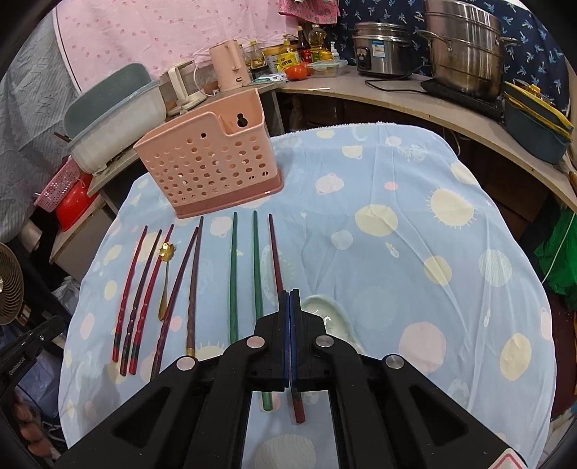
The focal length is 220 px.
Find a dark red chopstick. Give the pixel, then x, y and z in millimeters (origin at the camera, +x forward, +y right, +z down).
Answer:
[275, 253], at (250, -17, 11)

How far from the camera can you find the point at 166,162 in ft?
0.845

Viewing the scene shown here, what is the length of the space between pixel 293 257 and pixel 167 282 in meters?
0.167

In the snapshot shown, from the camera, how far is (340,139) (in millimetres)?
359

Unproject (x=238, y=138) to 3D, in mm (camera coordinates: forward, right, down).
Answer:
(251, -65, -129)

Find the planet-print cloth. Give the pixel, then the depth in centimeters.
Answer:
[397, 223], 23.6 centimeters

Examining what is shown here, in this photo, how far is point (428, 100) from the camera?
0.457m

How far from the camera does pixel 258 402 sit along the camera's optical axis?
15.4 centimetres

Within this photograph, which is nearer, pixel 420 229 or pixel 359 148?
pixel 420 229

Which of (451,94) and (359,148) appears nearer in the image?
(359,148)

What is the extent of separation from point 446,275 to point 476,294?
1.61 inches

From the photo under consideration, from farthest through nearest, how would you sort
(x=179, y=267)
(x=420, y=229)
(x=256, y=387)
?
1. (x=179, y=267)
2. (x=420, y=229)
3. (x=256, y=387)

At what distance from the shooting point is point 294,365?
0.230ft

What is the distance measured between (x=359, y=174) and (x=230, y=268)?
0.717 ft

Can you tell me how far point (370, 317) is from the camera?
182 millimetres

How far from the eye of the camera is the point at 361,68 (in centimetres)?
67.4

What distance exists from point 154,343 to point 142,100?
73.7 centimetres

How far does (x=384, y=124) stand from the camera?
372 mm

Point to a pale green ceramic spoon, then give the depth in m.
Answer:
(333, 319), 0.190 m

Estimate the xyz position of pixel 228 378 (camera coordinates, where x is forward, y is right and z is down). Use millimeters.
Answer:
(55, -18, 40)
